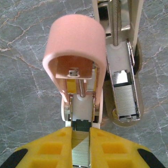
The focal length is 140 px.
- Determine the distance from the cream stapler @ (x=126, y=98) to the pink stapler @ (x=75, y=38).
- roughly 6.5cm
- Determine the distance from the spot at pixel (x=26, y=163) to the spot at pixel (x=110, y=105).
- roughly 6.6cm
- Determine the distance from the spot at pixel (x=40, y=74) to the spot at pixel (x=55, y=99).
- roughly 2.4cm
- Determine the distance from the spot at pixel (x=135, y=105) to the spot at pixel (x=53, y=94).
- roughly 6.6cm
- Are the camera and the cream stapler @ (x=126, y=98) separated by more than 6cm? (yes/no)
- yes
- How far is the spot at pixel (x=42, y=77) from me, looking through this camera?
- roughly 11.7cm
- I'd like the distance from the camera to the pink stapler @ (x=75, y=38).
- roughly 4.2cm
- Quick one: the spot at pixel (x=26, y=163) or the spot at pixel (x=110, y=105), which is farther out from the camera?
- the spot at pixel (x=110, y=105)
